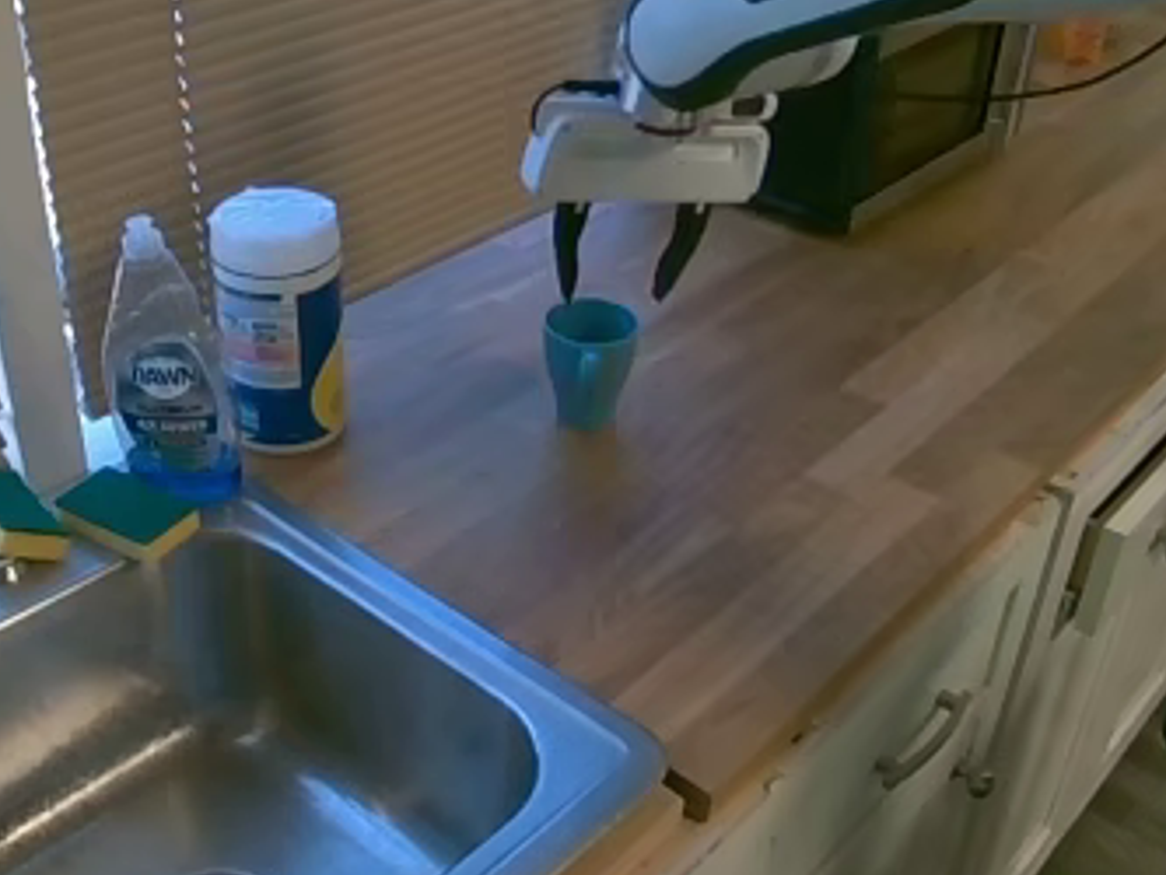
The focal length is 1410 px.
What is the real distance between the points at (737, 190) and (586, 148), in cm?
14.1
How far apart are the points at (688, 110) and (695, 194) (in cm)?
20.4
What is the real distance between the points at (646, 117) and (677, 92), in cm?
14.0
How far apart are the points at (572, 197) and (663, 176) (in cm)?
7.5
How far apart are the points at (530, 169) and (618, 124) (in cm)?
7.5
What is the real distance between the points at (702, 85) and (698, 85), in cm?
0.2
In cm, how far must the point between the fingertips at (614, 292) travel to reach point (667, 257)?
5.2
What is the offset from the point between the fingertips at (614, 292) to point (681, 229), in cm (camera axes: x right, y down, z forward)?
4.9, -5.0, -3.3
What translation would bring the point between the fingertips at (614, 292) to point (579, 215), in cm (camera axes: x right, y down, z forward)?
-3.8, -5.8, -6.4
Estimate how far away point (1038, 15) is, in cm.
80.7
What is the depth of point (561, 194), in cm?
110.4
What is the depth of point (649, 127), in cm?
108.1
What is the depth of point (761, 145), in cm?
111.6
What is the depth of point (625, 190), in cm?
111.5
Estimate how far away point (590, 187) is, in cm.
110.6
